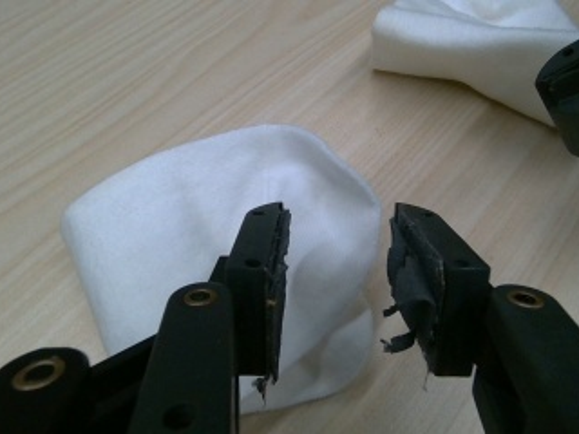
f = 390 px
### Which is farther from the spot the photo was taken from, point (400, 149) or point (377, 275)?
point (400, 149)

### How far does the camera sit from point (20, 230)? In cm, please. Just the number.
15.6

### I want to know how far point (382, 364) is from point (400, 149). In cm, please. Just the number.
8.8

